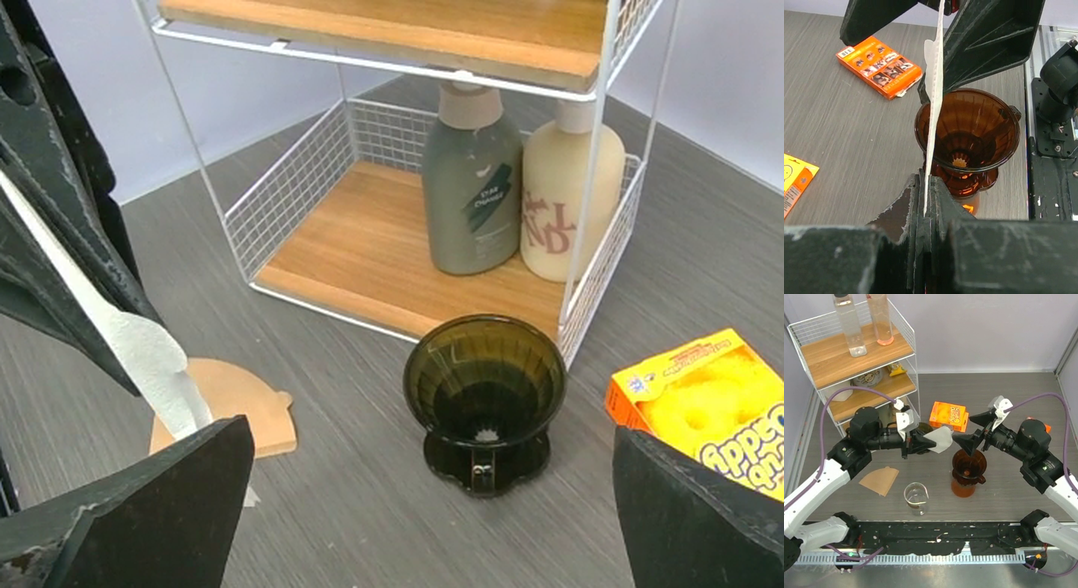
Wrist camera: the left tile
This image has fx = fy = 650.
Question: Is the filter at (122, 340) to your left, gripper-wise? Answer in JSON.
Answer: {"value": true}

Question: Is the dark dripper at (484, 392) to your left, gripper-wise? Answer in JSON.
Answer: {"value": false}

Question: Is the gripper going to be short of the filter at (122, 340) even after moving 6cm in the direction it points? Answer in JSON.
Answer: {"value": false}

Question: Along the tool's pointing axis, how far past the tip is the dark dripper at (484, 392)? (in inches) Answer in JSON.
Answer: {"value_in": 8.2}

